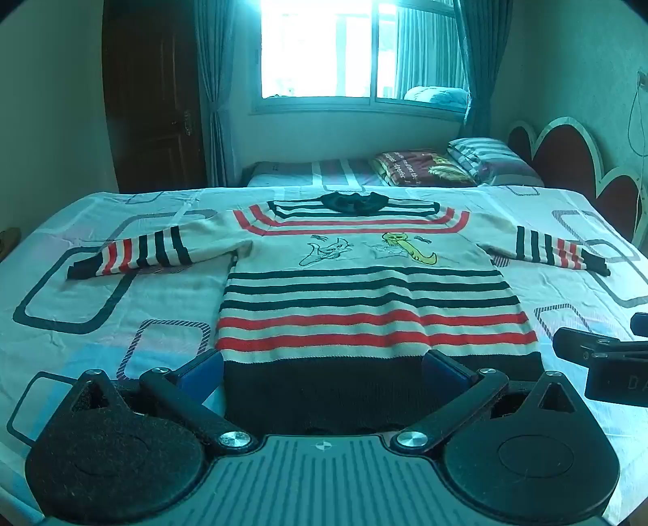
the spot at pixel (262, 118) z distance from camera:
182.7 centimeters
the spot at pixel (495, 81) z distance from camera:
158.7 centimeters
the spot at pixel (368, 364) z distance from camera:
32.4 centimeters
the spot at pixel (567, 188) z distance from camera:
132.4 centimeters
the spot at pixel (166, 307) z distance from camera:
40.5 centimeters
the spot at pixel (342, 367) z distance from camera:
32.2 centimeters
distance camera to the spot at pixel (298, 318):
38.1 centimeters
